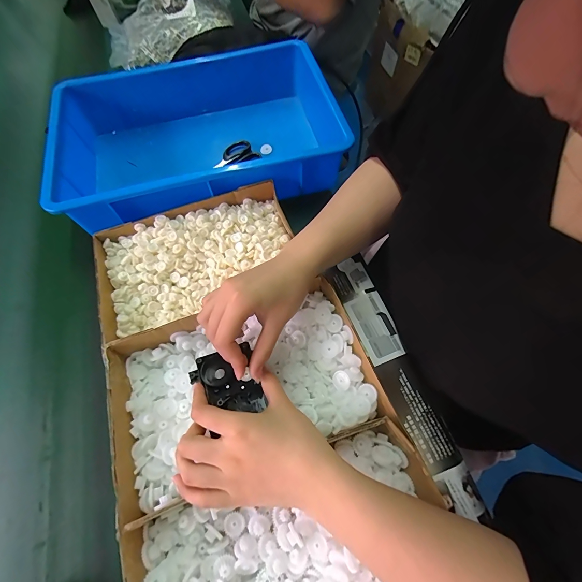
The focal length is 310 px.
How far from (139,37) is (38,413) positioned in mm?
669

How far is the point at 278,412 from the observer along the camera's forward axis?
0.283 m

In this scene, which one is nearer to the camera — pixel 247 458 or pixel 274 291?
pixel 247 458

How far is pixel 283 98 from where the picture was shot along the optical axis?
0.578 meters

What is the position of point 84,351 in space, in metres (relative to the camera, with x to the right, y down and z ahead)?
(-0.265, 0.078, 0.402)

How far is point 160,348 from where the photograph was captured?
0.368 metres

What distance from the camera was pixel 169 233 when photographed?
0.412 meters

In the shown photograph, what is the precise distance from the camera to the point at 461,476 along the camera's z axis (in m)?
0.317

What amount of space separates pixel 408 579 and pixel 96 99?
0.702 m

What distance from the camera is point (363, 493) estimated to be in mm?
243

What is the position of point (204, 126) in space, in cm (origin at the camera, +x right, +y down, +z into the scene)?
(-15.9, -30.1, 57.2)

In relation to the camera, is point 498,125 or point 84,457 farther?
point 498,125

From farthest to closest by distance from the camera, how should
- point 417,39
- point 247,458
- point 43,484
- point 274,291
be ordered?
point 417,39 > point 43,484 > point 274,291 > point 247,458

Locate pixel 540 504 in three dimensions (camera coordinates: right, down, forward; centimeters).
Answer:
(22.6, 19.3, 28.2)

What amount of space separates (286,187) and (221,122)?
0.757 ft

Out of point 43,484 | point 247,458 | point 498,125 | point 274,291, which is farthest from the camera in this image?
point 498,125

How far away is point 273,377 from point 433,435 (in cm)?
18.4

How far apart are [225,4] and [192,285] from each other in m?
0.645

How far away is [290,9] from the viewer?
2.334ft

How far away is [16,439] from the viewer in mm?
359

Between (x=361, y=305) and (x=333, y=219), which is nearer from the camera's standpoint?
(x=333, y=219)

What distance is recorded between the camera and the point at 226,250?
0.416 meters

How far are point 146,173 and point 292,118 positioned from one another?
0.898ft
